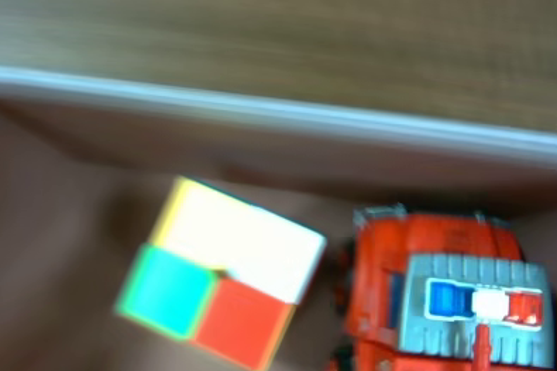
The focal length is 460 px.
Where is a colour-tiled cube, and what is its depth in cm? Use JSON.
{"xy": [229, 257], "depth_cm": 14.9}
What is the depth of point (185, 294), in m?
0.150
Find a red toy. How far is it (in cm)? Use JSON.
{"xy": [444, 301], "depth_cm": 13.0}
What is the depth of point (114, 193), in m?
0.211
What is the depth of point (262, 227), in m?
0.149
